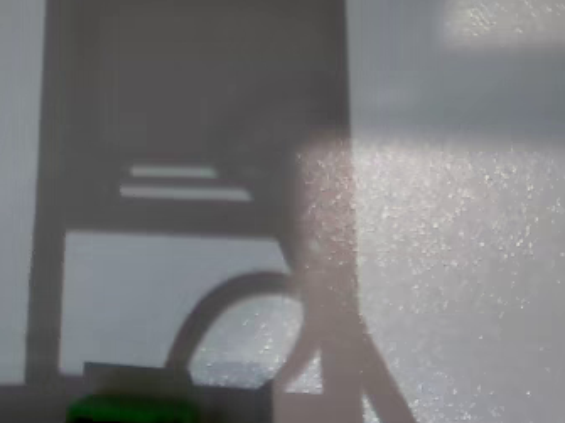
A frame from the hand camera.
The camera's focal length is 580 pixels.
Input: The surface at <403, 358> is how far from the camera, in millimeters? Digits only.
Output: 94
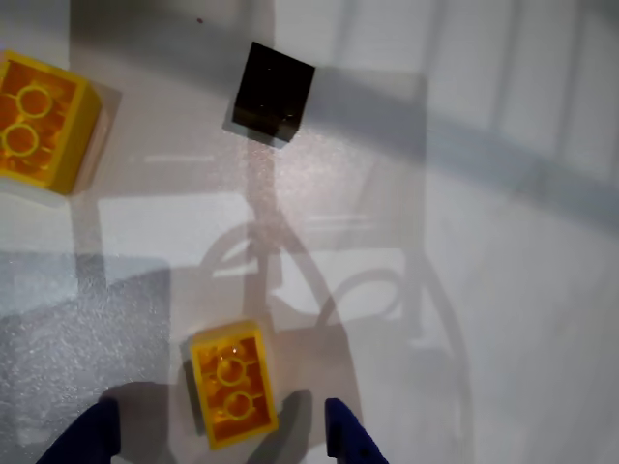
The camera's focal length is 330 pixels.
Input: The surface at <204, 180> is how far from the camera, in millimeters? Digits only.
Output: 106
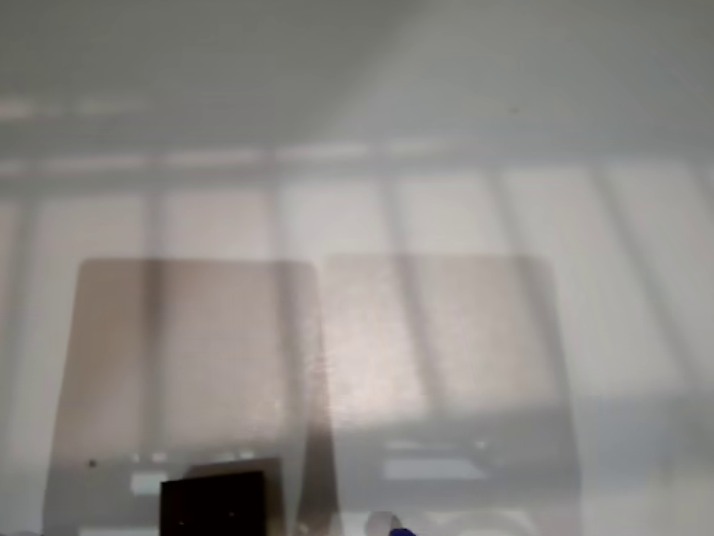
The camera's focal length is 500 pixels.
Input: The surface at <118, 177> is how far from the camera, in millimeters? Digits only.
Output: 140
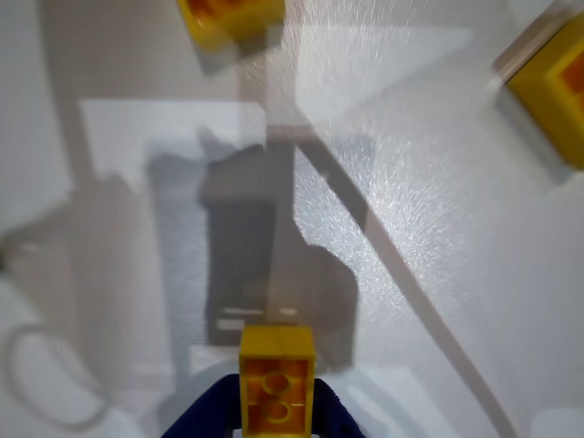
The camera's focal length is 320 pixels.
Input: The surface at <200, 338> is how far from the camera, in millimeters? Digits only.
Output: 92
